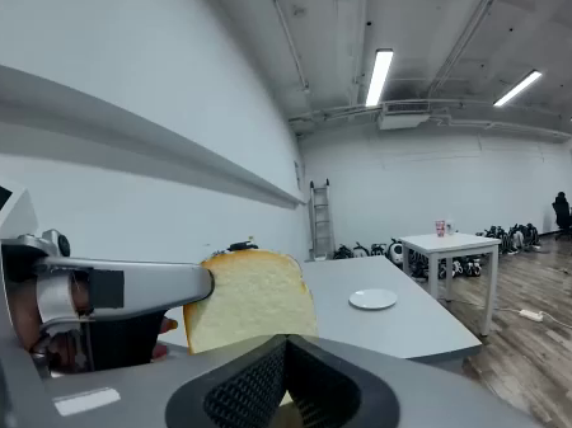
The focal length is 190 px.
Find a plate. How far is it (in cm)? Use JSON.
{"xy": [374, 301], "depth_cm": 55.9}
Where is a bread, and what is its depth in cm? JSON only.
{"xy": [248, 301], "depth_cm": 11.4}
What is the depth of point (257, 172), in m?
1.53
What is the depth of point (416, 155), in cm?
341.5
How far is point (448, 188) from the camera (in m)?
3.24
